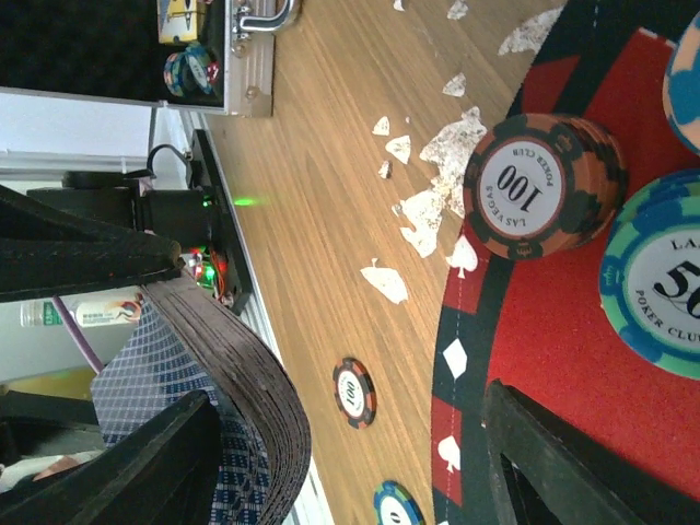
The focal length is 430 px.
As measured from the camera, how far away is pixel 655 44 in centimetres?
10.5

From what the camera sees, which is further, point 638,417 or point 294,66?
point 294,66

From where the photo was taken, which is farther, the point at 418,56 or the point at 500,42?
the point at 418,56

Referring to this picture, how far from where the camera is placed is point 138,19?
1.334ft

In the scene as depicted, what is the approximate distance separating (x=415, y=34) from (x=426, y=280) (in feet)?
0.339

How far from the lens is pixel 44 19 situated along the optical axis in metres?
0.364

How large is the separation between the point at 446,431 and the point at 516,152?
0.119m

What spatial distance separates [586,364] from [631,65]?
8.3 centimetres

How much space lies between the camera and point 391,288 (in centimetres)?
20.7

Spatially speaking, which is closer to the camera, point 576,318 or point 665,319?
point 665,319

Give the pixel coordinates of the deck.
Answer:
(164, 372)

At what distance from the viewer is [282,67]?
0.926ft

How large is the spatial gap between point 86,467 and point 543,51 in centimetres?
15.1

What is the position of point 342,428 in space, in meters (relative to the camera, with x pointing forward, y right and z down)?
(0.260, -0.005, 0.100)

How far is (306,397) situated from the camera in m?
0.300

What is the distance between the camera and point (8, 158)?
2.043 ft

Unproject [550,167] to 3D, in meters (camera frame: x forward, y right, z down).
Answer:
(0.109, 0.051, -0.025)

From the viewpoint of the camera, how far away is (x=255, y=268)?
1.181ft
